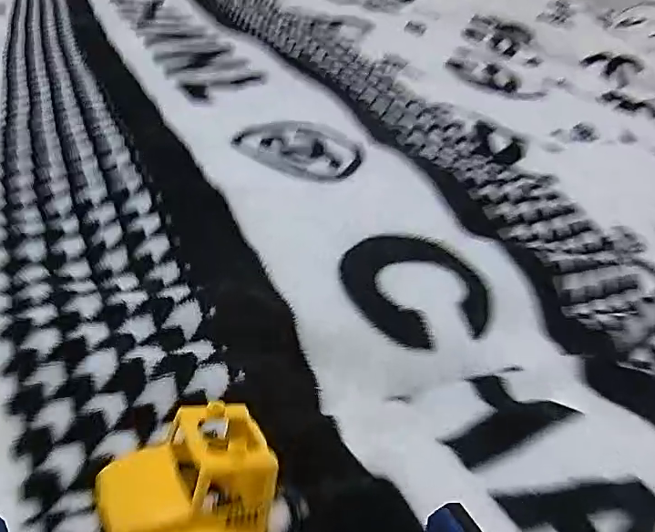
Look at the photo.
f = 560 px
Q1. Identify whichever of the surface at (507,112) and the surface at (363,505) lies farther from the camera.
A1. the surface at (507,112)

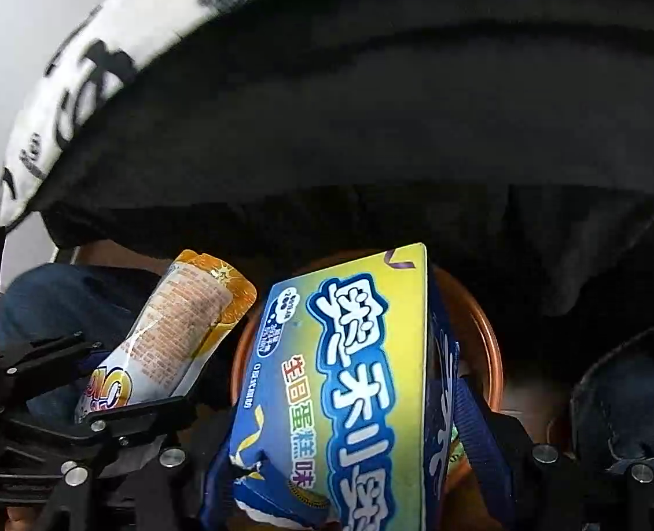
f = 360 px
Q2. Identify whichever of the surface at (522,137) and the surface at (386,516) lies farther from the camera.
A2. the surface at (522,137)

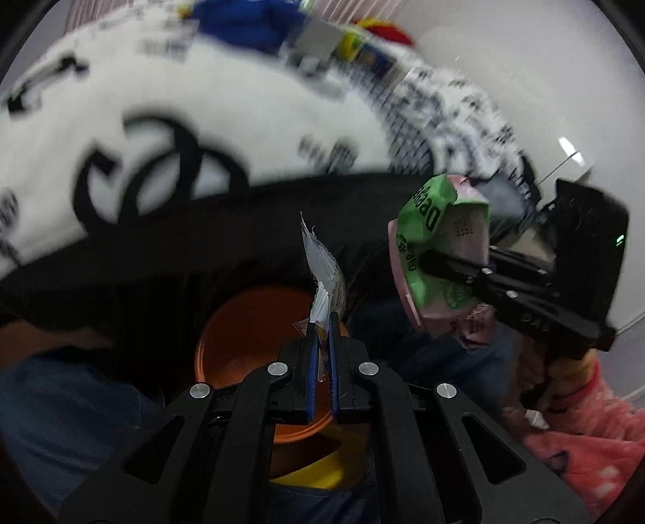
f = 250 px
Q3. Identify whichever of the surface at (350,392) and the surface at (384,194) lies farther from the camera.
A3. the surface at (384,194)

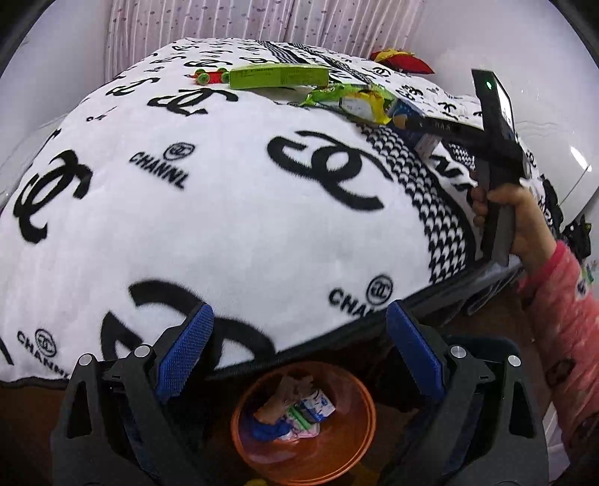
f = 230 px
Q4. Identify whichever of the surface at (416,156) and the surface at (387,236) lies farther from the camera.
A4. the surface at (416,156)

